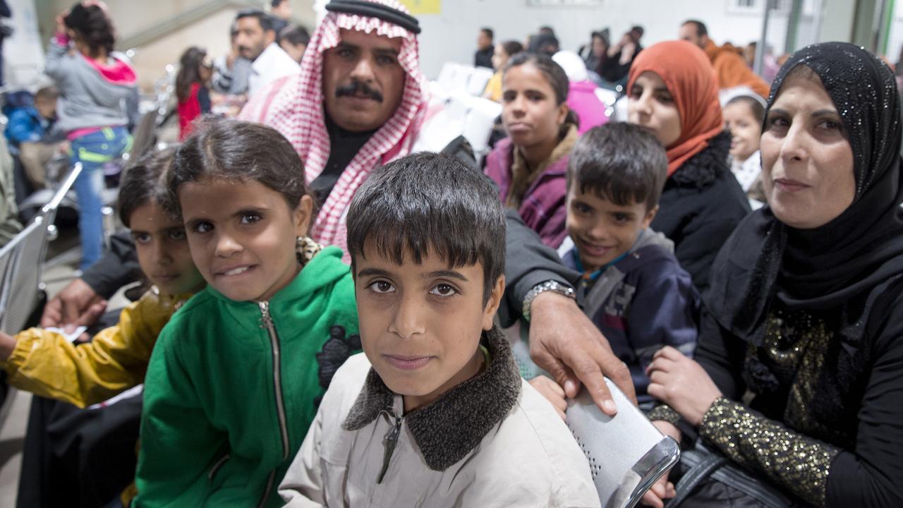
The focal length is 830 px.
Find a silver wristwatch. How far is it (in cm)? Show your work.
Location: (544, 289)
Opposite edges: (521, 309), (569, 286)
Span in the image = √((569 − 521)² + (309 − 286)²) = 53 px
Real span ≈ 7.4 cm
Depth = focal length × real span ÷ span in the image = 830 × 7.4 ÷ 53 = 115.9 cm
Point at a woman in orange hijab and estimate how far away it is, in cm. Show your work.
Location: (689, 149)
Opposite edges: (666, 42), (707, 286)
Span in the image = √((707 − 666)² + (286 − 42)²) = 247 px
Real span ≈ 50.2 cm
Depth = focal length × real span ÷ span in the image = 830 × 50.2 ÷ 247 = 168.7 cm
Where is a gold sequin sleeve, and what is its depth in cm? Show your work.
Location: (770, 449)
Opposite edges: (705, 413), (826, 480)
Span in the image = √((826 − 705)² + (480 − 413)²) = 138 px
Real span ≈ 18.0 cm
Depth = focal length × real span ÷ span in the image = 830 × 18.0 ÷ 138 = 108.3 cm
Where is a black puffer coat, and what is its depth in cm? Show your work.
Location: (702, 209)
Opposite edges: (700, 292), (718, 135)
Span in the image = √((718 − 700)² + (292 − 135)²) = 158 px
Real span ≈ 29.9 cm
Depth = focal length × real span ÷ span in the image = 830 × 29.9 ÷ 158 = 157.1 cm
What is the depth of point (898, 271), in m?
1.034
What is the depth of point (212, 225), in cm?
109.2
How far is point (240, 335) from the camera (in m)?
1.130
